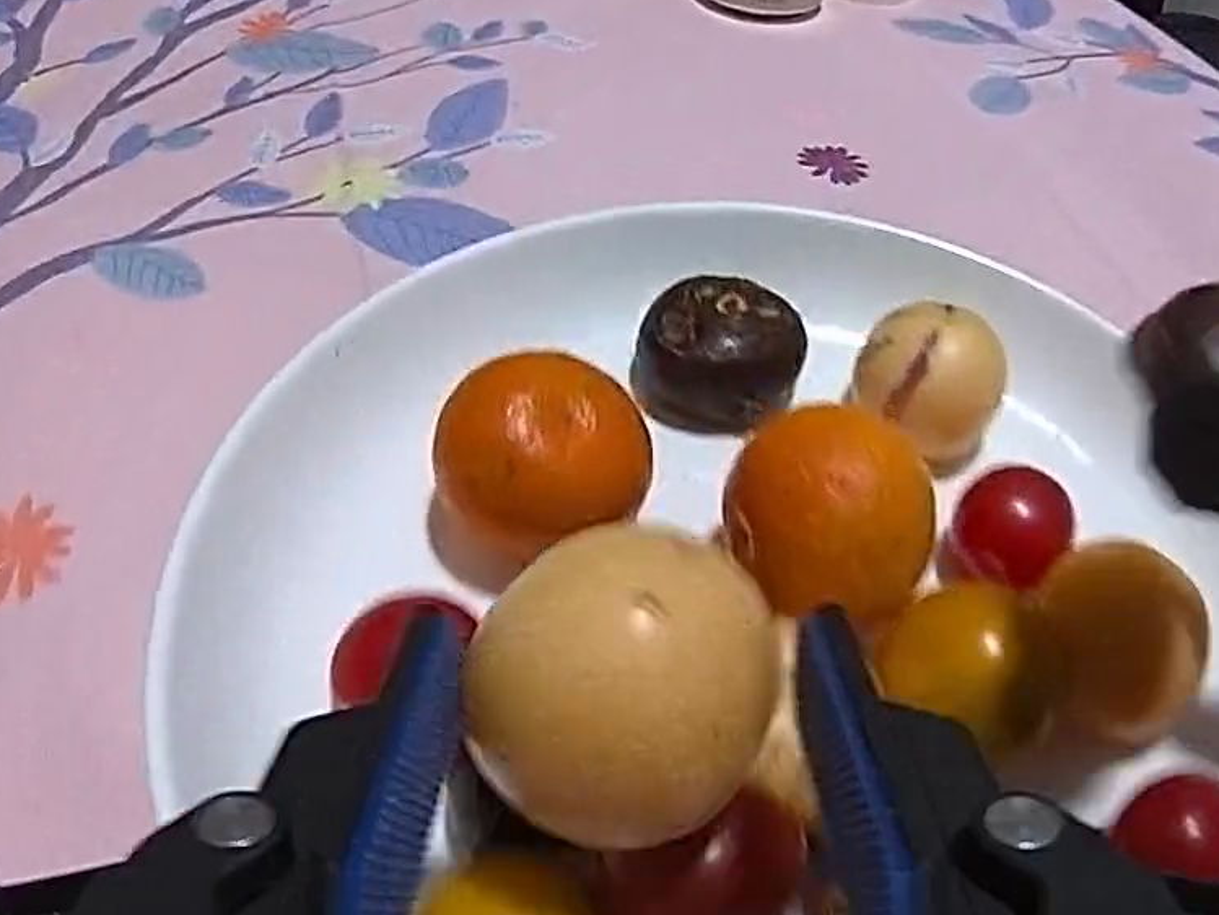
To drag a cursor across this photo from the yellow round fruit seen at <617, 684> to the tomato seen at <1014, 516>, which way would you move the mouse, right or left?
right

Between the yellow round fruit seen at <617, 684> and the tomato seen at <1014, 516>, which would min() with key set to pixel x return, the yellow round fruit seen at <617, 684> or the tomato seen at <1014, 516>?
the yellow round fruit

If the yellow round fruit seen at <617, 684> and the tomato seen at <1014, 516> swapped places, would the yellow round fruit seen at <617, 684> look bigger to the camera afterward?
no

If the two objects were slid sideways until they lined up along the camera's line of sight, which would block the other from view, the tomato seen at <1014, 516> or the yellow round fruit seen at <617, 684>?
the yellow round fruit

